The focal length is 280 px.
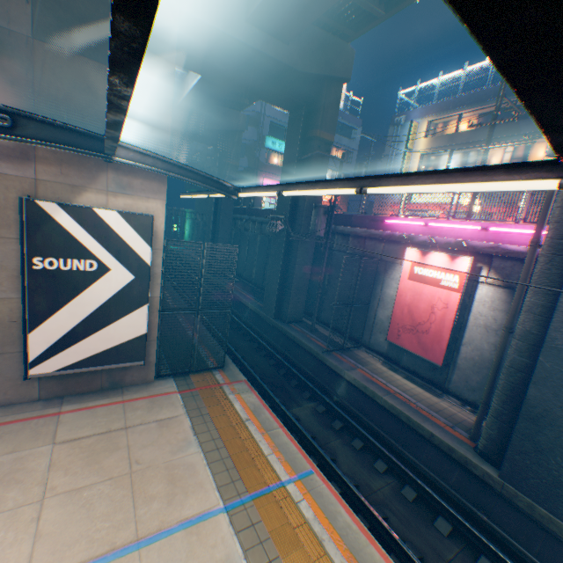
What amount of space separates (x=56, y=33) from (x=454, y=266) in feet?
44.2

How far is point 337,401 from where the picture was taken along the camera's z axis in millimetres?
12359

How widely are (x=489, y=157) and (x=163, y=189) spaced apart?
86.4 feet

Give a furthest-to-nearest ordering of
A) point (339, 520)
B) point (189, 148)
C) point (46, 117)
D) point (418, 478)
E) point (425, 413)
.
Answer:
point (189, 148) → point (425, 413) → point (418, 478) → point (46, 117) → point (339, 520)

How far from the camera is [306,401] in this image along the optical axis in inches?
468

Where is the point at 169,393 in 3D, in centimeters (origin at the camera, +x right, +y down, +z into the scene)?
(-361, 361, 907)

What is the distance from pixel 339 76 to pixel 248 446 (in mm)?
17082

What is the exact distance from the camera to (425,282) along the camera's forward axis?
11656mm

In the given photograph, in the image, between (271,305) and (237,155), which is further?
(237,155)

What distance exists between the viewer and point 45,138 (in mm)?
5652

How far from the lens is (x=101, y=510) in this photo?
5363 mm

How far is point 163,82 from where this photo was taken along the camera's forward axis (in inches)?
304

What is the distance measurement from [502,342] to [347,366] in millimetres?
6116

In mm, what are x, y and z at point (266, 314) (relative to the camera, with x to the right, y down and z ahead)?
(-1018, 2181, 18609)

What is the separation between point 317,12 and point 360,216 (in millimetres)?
8960

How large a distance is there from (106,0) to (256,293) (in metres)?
18.8

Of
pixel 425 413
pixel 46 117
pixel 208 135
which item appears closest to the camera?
pixel 46 117

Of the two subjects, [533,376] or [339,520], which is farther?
[533,376]

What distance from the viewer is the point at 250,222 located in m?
27.0

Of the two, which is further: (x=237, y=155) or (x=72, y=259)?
(x=237, y=155)

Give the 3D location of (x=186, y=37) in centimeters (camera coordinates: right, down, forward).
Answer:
(-406, -1039, 1198)

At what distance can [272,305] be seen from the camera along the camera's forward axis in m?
18.0

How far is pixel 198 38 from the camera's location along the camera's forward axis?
472 inches
